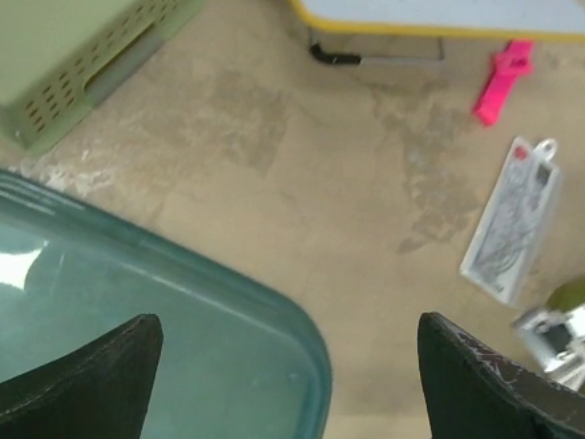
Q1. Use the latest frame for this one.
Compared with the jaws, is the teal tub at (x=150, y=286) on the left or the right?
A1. Left, judging by the image.

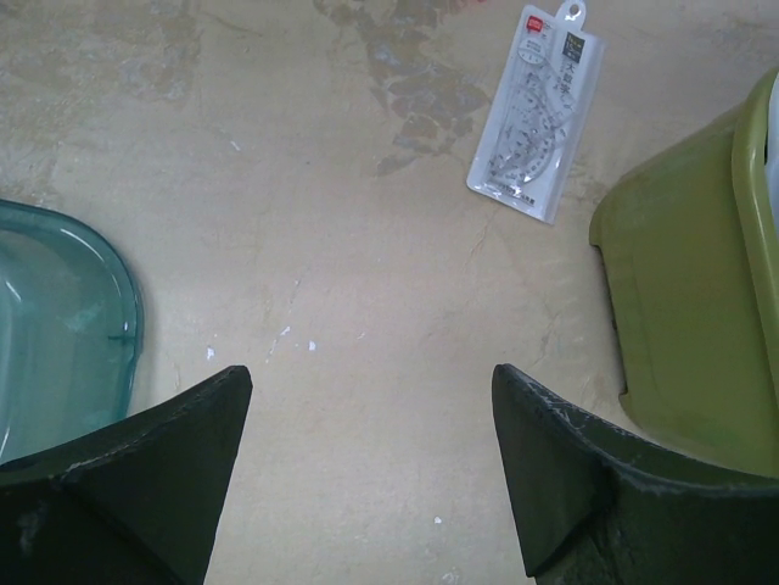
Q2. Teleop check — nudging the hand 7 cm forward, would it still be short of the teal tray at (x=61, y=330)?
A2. Yep

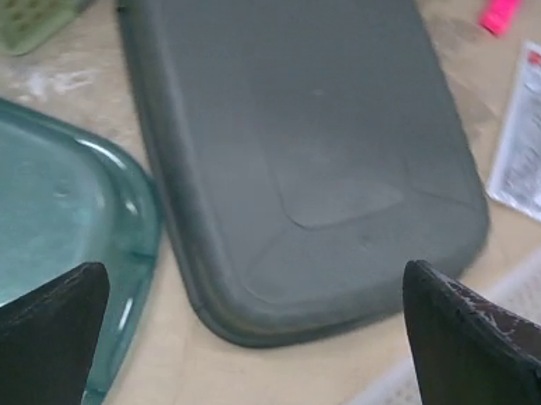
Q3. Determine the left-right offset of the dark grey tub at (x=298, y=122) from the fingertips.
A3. Looks like 2.0 cm to the right.

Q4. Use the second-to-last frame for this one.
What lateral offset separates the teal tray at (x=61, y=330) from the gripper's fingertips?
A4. Probably 21.5 cm to the left.

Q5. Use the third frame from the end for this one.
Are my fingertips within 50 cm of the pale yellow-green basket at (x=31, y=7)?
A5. Yep

